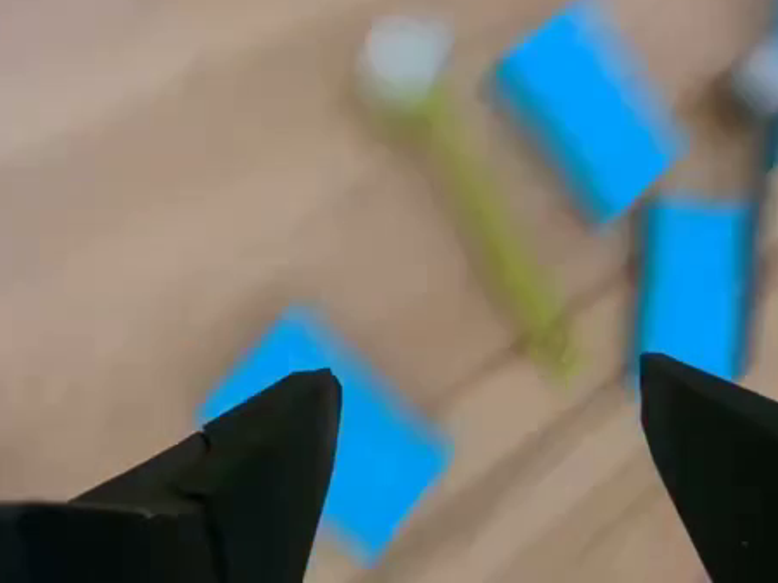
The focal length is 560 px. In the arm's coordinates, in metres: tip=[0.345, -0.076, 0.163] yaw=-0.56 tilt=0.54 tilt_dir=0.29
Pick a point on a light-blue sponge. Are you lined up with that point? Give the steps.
Light-blue sponge: pixel (583, 104)
Going straight down, the gripper lands at: (324, 335)
Offset right in the picture: about 0.135 m
Offset up in the picture: about 0.121 m
Picture right, in the arm's axes = (cos(yaw), sin(yaw)) = (cos(-0.56), sin(-0.56)) = (0.847, -0.531)
Picture up, in the arm's axes = (-sin(yaw), cos(yaw)) = (0.531, 0.847)
Move = offset right * picture right + offset up * picture up = 0.135 * (0.847, -0.531) + 0.121 * (0.531, 0.847) = (0.179, 0.031) m
Target = tip + move = (0.345, -0.076) + (0.179, 0.031) = (0.524, -0.045) m
Length of the move = sqrt(0.179^2 + 0.031^2) = 0.182 m
Lined up (within 0.02 m)? 0.182 >= 0.02, so no
